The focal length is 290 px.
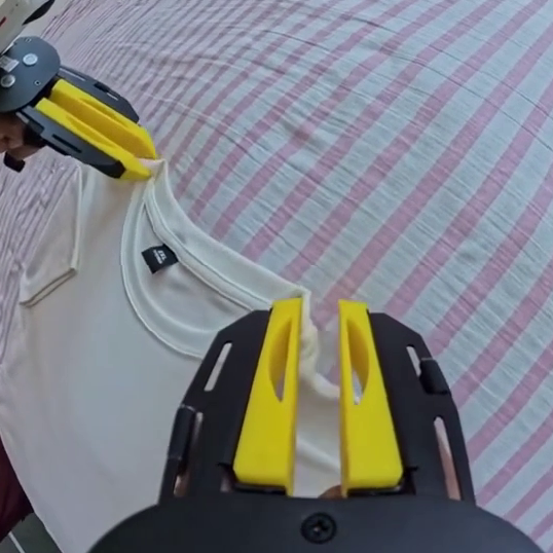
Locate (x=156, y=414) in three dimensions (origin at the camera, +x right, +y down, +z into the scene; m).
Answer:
(-0.143, 0.154, 0.297)

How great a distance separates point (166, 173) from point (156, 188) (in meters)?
0.02

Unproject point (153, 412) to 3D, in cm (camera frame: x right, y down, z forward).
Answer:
(-14.8, 15.2, 29.9)

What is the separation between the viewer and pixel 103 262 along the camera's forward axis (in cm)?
36.1

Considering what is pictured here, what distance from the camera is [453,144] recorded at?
217mm

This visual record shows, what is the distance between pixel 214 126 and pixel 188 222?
12.1 centimetres

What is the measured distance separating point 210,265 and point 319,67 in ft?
0.83

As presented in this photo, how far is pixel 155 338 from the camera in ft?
1.01

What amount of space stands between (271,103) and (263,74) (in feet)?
0.18

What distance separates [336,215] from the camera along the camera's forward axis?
252mm

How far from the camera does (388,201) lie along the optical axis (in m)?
0.23

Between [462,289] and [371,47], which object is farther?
[371,47]

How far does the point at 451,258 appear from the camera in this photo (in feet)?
0.68

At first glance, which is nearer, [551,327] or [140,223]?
[551,327]

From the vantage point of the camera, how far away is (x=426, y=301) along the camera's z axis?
212mm

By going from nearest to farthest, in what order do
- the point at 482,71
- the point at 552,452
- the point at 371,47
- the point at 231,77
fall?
the point at 552,452
the point at 482,71
the point at 371,47
the point at 231,77

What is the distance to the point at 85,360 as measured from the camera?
0.35 meters

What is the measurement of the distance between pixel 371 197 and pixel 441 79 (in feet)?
0.52

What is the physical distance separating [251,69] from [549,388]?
0.47 m

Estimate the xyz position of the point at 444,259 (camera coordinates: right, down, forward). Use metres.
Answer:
(0.137, -0.017, 0.210)

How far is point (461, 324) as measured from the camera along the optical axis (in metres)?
0.20

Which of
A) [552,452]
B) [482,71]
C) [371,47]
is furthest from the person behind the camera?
[371,47]

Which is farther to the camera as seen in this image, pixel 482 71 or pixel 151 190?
pixel 151 190
